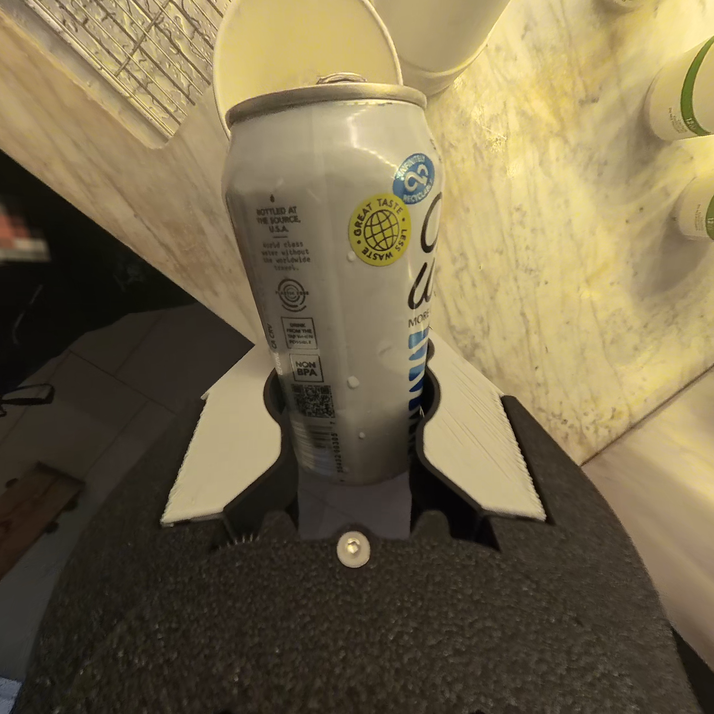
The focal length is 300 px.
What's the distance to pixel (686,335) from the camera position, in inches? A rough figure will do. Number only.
14
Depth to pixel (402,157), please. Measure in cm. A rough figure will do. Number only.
7
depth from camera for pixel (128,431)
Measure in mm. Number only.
1235
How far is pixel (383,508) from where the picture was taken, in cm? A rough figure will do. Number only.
160
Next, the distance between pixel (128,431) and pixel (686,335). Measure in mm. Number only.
1634
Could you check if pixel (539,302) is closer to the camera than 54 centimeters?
yes
